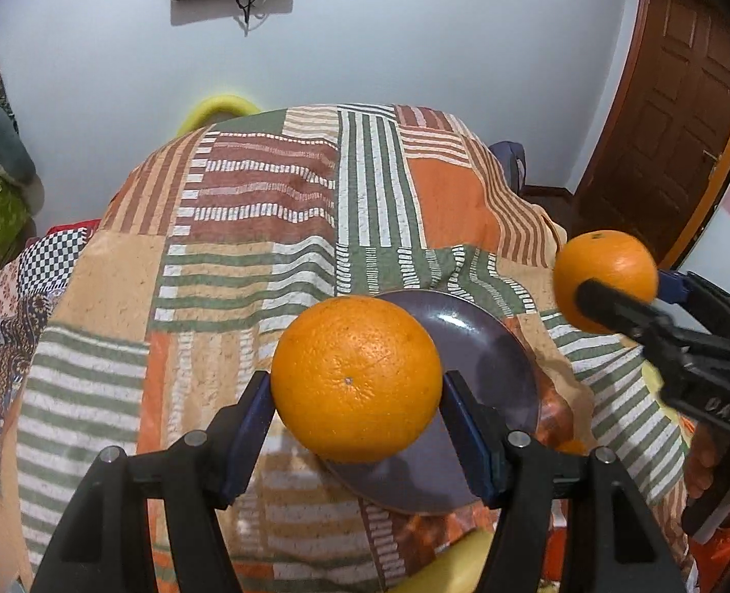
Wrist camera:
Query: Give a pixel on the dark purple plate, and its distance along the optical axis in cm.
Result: x=492, y=355, 26.1 cm
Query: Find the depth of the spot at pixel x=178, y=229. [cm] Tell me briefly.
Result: The distance between the lens and the spot at pixel x=178, y=229 is 29.6 cm.
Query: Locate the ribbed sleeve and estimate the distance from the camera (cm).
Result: I can't find the ribbed sleeve in this picture.
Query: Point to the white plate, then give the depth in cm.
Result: I can't answer that: there isn't a white plate in the photo.
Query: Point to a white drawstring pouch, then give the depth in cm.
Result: This image doesn't seem to have a white drawstring pouch in it.
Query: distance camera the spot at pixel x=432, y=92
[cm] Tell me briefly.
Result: The spot at pixel x=432, y=92 has a depth from the camera of 110.5 cm.
